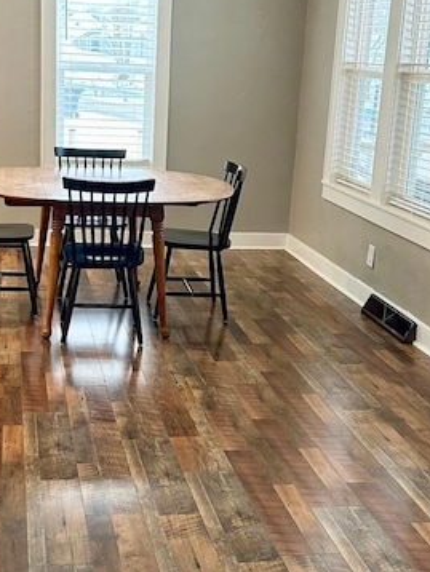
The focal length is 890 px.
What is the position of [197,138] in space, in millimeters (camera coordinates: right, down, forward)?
(-136, -1102, 6634)

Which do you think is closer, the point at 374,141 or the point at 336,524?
the point at 336,524

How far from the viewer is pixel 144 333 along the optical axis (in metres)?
4.81

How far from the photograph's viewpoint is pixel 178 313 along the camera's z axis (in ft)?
17.0

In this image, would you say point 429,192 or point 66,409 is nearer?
point 66,409

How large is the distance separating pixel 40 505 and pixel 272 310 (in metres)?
2.68

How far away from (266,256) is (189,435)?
3.32 m

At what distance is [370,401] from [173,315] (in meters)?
1.48

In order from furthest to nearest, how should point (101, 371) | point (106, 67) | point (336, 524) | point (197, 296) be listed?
point (106, 67) > point (197, 296) > point (101, 371) > point (336, 524)

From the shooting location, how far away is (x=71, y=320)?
4.90 meters

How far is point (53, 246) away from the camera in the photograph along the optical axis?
4534 mm

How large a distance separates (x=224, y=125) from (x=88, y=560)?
4.50 m

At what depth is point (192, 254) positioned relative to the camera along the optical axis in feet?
21.3

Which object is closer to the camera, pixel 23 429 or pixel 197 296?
pixel 23 429

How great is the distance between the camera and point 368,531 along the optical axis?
295cm

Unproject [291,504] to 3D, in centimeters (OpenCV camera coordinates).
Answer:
(26, 75, 310)

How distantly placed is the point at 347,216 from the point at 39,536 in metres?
3.62

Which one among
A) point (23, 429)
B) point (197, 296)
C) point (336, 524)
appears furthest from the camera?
point (197, 296)

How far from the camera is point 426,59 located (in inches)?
191

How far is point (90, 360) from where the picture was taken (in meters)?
4.36

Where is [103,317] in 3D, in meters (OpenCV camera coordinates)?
(-0.64, 0.18, 5.05)

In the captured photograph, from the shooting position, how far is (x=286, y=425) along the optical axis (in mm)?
3747

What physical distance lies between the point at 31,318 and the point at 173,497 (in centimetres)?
210
